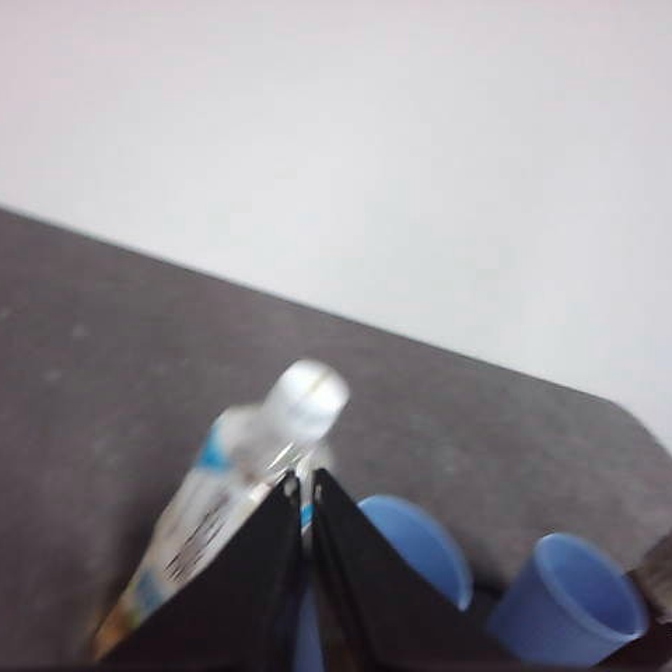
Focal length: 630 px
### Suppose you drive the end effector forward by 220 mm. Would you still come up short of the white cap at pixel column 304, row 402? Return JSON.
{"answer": false}

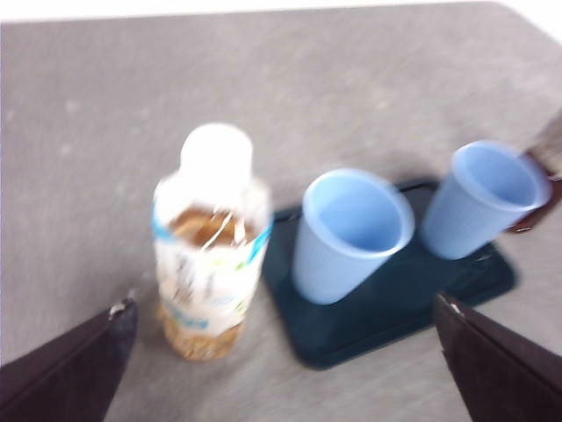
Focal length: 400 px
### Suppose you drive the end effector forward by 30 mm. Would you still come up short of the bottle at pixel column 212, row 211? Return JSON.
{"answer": true}

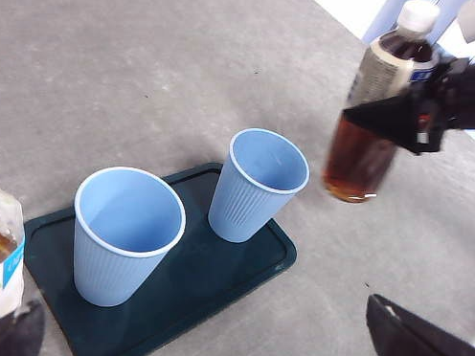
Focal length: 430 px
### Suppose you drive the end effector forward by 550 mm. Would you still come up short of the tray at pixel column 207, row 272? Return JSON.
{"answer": false}

